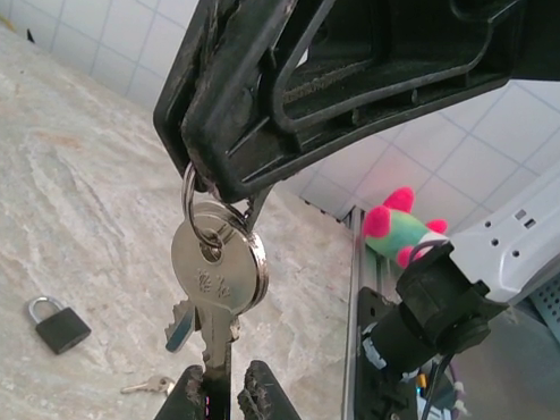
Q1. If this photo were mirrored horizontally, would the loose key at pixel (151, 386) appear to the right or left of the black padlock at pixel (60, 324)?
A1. left

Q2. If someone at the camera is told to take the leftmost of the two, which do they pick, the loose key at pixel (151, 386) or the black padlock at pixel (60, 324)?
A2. the black padlock

